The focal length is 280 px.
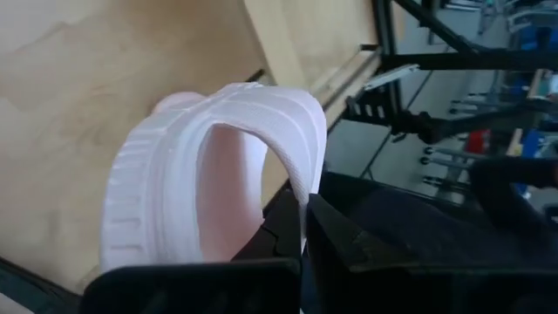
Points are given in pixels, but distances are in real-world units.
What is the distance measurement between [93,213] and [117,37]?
217mm

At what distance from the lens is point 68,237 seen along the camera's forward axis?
1.101ft

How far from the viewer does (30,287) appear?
1.011 ft

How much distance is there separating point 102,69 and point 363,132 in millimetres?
2019

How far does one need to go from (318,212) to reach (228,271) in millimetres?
55

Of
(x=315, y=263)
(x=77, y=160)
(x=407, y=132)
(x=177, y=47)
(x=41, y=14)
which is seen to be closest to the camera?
(x=315, y=263)

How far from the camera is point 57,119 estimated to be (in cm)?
30.4

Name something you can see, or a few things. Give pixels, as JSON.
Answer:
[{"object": "strap", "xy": [262, 140]}]

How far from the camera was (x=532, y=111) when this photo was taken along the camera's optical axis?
0.771m

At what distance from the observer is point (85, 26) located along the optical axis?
0.303 m

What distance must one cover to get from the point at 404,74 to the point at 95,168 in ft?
2.370

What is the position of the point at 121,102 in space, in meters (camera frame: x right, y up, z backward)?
(-0.197, 0.071, -0.347)

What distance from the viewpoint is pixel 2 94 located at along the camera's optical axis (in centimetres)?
26.9

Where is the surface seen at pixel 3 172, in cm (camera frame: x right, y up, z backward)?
(-28.0, -1.3, -28.2)

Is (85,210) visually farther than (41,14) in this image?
Yes

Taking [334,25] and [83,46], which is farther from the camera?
[334,25]

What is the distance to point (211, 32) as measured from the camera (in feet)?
1.362

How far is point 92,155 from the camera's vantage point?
1.104 ft
